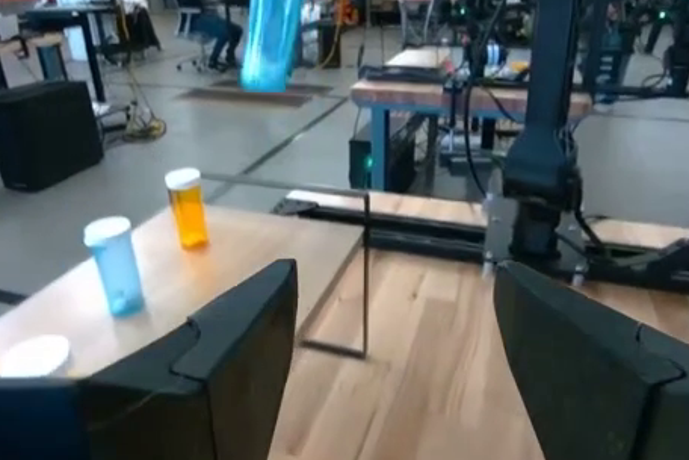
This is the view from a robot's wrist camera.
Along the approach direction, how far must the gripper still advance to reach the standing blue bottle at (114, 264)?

0.179 metres

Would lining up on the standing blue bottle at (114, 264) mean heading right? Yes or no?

no

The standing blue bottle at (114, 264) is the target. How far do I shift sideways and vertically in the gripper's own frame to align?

left 0.168 metres, down 0.088 metres

